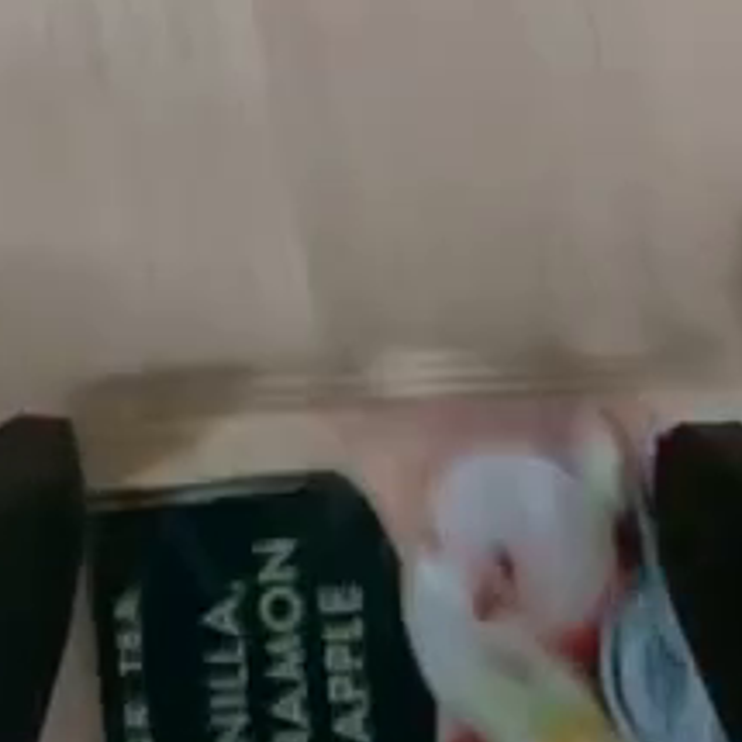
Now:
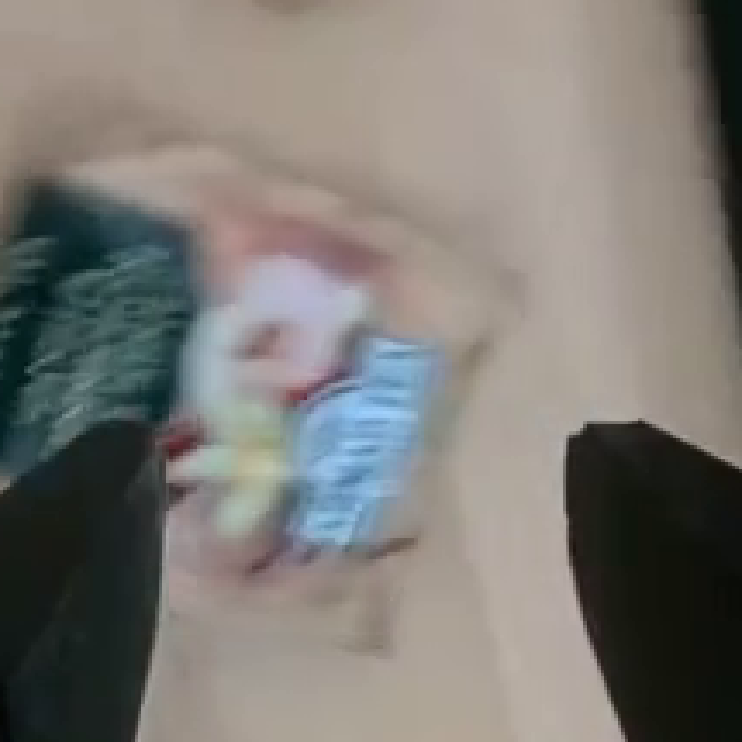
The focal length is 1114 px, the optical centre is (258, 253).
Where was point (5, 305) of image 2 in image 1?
moved
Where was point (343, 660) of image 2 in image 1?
out of view
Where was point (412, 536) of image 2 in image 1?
out of view
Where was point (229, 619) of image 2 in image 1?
out of view
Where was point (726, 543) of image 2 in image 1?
on the gripper
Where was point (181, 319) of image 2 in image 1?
moved
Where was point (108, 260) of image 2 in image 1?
moved
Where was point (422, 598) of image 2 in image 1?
out of view
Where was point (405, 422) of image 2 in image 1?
out of view
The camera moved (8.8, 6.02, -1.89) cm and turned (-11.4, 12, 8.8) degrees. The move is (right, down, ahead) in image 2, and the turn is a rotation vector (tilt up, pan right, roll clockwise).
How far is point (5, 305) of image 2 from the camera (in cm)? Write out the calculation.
Match in image 1: it moved, so can't triangulate
Estimated depth ≈ 15.5 cm
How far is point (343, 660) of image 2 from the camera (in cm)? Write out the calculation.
Match in image 1: out of view, so can't triangulate
Estimated depth ≈ 18.7 cm
